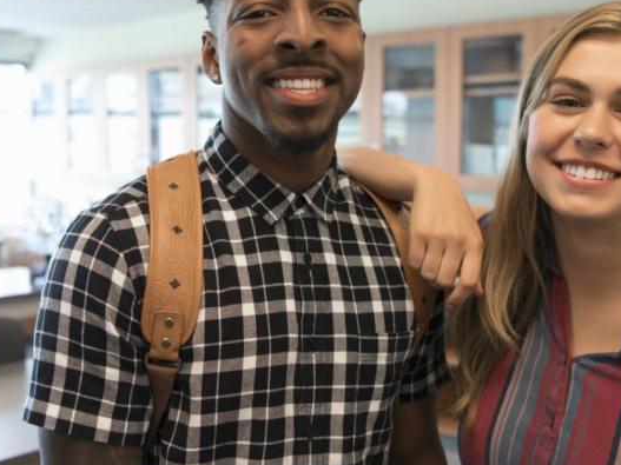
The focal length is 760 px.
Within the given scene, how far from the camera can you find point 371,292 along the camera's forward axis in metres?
1.05

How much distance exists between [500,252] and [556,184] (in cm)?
20

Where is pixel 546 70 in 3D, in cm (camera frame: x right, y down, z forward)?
(34, -23, 105)

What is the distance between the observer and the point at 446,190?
44.4 inches

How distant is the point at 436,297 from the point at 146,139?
4.53m

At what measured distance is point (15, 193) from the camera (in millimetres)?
7349

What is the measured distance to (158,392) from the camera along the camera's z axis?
93 centimetres

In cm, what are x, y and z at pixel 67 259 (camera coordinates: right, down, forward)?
(-28, 3, 90)

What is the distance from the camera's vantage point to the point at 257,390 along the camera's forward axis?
0.96 m

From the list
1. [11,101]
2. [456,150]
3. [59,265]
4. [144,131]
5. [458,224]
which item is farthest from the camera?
[11,101]

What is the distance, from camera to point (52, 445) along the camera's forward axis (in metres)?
0.93

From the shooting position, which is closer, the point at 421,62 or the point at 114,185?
the point at 421,62

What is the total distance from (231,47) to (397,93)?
10.1 feet

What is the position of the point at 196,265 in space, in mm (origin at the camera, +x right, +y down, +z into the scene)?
(-136, 40, 932)

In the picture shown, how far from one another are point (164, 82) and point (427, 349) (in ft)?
14.7

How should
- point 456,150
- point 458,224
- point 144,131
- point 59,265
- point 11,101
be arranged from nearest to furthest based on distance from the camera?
point 59,265, point 458,224, point 456,150, point 144,131, point 11,101

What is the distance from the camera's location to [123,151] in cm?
574

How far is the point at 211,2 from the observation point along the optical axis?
105 cm

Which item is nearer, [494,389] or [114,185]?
[494,389]

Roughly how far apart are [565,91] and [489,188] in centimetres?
269

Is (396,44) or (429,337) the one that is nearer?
(429,337)

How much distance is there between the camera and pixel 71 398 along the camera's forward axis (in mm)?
894

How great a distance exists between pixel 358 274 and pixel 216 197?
221mm
